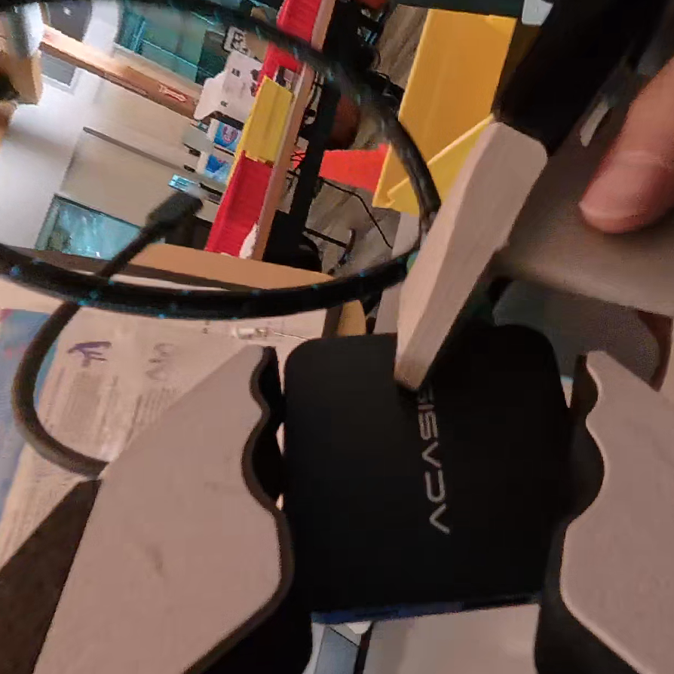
How much distance lies between the switch at 427,471 and the spot at 597,96, point to point (mm)? Leave out the unit.
86
Tell me how far into the scene the switch at 427,471 sits, measured from the camera. In mm, please. Leave out the unit.
122
In terms of distance from the camera, does the spot at 597,96 exceed the spot at 542,294? Reply YES or NO.
NO
How distant is the spot at 280,270 from the spot at 436,641 (mm)? Leave out the unit.
329
Does the spot at 67,550 lie beyond 190 mm of the camera? Reply YES or NO.
NO
What's the distance to the spot at 71,350 from the camera position (mm)? Leave out the unit.
542
Which sits closer to the camera, the spot at 436,641 or the spot at 296,430, in this frame?
spot at 296,430
